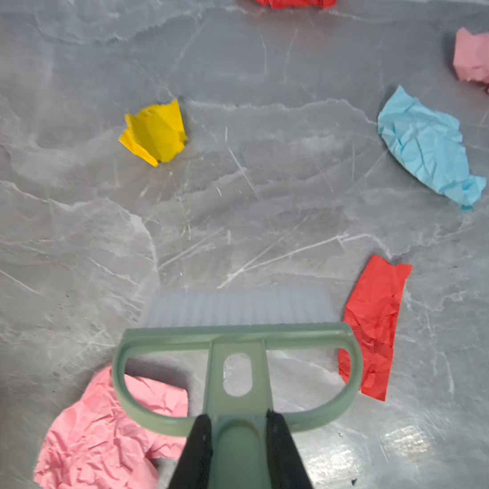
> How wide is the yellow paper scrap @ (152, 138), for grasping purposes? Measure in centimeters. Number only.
5.4
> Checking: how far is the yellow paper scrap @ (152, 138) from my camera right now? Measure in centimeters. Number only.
24.7
